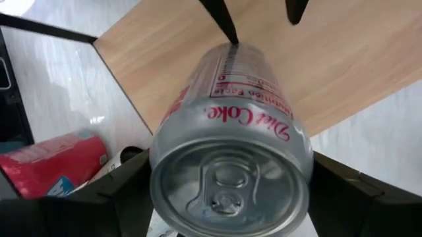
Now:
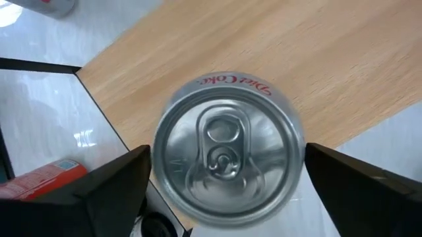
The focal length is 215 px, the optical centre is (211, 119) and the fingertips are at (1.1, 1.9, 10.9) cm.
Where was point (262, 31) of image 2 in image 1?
out of view
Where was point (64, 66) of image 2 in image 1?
[82, 35]
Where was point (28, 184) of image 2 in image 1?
[50, 147]
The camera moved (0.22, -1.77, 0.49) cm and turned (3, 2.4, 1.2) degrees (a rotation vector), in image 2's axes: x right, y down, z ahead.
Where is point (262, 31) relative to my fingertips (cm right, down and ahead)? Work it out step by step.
Same point in image 1: out of view, so can't triangulate
Estimated depth ≈ 17.8 cm
Right of the camera = (x - centre x) * depth / focal length = (262 - 211) * 17.8 / 215 = 4.2 cm
Down from the camera = (y - centre y) * depth / focal length = (31 - 119) * 17.8 / 215 = -7.3 cm
From the fingertips = (right, down, depth) - fingertips = (4.2, -7.3, 17.8) - (1.1, 1.9, 10.9) = (3.1, -9.2, 6.9) cm
Between the fingers? no
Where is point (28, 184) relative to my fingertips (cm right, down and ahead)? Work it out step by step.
Same point in image 1: (50, 147)
Lens distortion: small
Corrected for the turn = (50, 147) rotated by (-3, -2.4, -1.2) degrees = (35, 163)
Shift in y = 163 - 184 = -21 px
Pixels from centre = 163 - 119 = 44 px
Depth = (focal length * move down - pixels from centre * move ahead) / shift = (215 * (-1.77) - 44 * 0.49) / (-21) = (-380.55 - 21.56) / (-21) = -402.11 / (-21) = 19.1 cm
Right of the camera ≈ -16.4 cm
Down from the camera ≈ 5.9 cm
From the fingertips = (right, down, depth) - fingertips = (-16.4, 5.9, 19.1) - (1.1, 1.9, 10.9) = (-17.5, 4.0, 8.2) cm
Between the fingers? no
